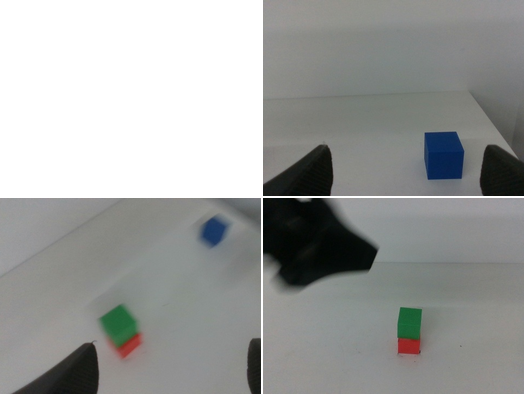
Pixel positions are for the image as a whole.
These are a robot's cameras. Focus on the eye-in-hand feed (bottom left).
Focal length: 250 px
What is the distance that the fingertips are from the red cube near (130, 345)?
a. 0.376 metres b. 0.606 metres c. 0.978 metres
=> a
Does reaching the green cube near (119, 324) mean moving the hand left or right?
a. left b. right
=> a
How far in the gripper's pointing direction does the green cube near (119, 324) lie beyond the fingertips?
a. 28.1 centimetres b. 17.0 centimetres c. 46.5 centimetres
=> a
